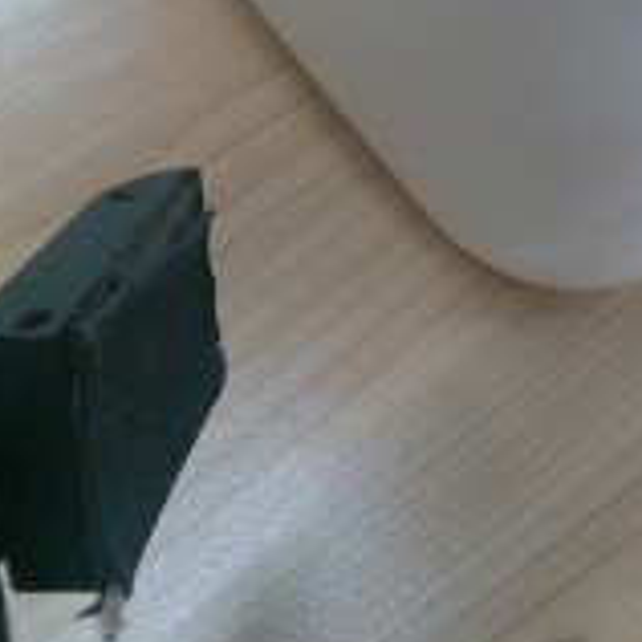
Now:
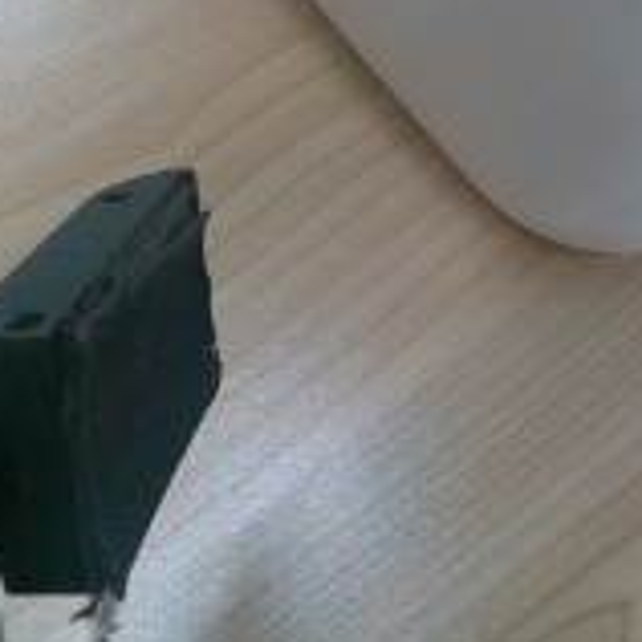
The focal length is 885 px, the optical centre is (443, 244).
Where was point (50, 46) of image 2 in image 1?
[23, 86]
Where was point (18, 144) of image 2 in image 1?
out of view
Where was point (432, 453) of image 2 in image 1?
[390, 490]
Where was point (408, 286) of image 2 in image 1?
[370, 323]
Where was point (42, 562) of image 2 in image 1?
on the gripper
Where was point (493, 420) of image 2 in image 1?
[452, 457]
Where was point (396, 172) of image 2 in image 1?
[361, 209]
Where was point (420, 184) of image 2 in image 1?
[385, 221]
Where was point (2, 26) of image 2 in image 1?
out of view
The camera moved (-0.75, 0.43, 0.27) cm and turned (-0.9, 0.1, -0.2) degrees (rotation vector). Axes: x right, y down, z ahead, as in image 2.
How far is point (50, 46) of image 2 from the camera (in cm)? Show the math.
Match in image 1: (23, 86)
Lens distortion: small
With the camera's turn undone = (23, 86) rotated by (0.9, -0.1, 0.2) degrees = (20, 70)
Disparity in x = 20 − 50 = -30 px
Pixels from centre = 20 − 443 = -423 px
Depth = (focal length × move right − pixels from centre × move ahead) / disparity = (885 × (-0.75) − (-423) × 0.27) / (-30) = (-663.75 − (-114.21)) / (-30) = -549.54 / (-30) = 18.3 cm
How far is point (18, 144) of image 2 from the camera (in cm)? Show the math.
Match in image 1: out of view, so can't triangulate
Estimated depth ≈ 17.2 cm
